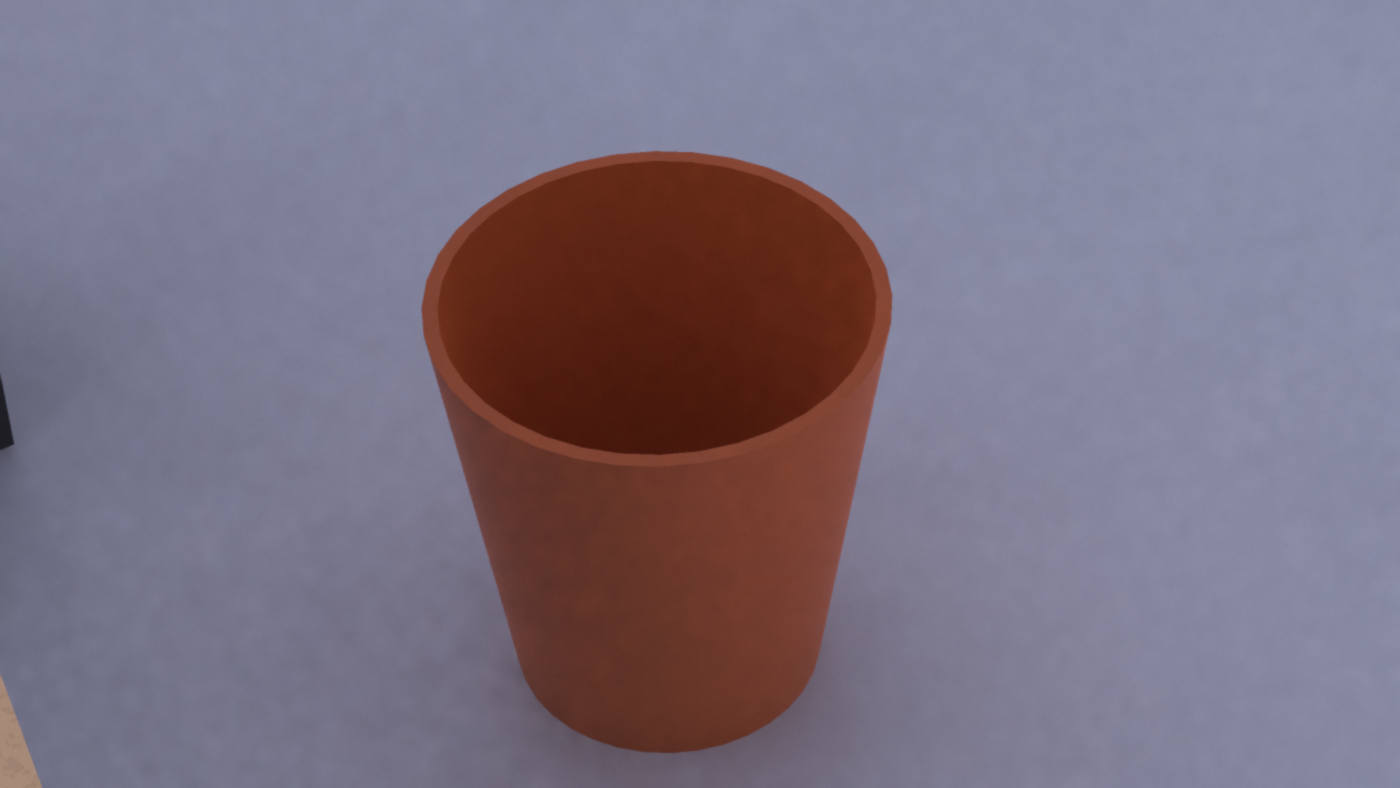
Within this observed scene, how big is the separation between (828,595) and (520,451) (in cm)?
8.8

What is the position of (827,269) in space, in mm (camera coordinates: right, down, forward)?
(25, -24, 740)

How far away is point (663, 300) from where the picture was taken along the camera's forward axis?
76.5 centimetres

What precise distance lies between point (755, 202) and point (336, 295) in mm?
146

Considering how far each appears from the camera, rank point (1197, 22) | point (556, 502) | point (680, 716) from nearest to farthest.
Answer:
point (556, 502), point (680, 716), point (1197, 22)

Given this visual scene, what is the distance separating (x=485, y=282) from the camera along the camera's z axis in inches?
29.14

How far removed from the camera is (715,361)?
77.2cm

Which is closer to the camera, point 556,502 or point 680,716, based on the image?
point 556,502

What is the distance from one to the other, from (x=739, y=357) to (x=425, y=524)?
83 millimetres

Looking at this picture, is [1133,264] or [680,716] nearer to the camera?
[680,716]

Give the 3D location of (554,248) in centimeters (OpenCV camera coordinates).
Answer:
(-2.9, -2.9, 75.1)

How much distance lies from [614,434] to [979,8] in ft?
0.66

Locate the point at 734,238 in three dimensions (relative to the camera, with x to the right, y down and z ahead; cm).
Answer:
(0.7, -3.1, 75.3)

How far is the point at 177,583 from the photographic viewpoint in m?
0.79

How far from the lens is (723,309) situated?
764 mm

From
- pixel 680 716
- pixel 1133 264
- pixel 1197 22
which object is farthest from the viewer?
pixel 1197 22

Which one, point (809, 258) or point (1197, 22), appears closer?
point (809, 258)

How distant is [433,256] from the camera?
868 millimetres

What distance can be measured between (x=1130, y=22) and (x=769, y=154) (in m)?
0.10

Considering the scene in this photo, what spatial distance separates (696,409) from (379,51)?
7.22 inches

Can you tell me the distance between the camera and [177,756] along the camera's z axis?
0.76m

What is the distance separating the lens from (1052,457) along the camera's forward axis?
81.7 centimetres

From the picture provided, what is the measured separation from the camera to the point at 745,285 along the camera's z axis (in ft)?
2.49
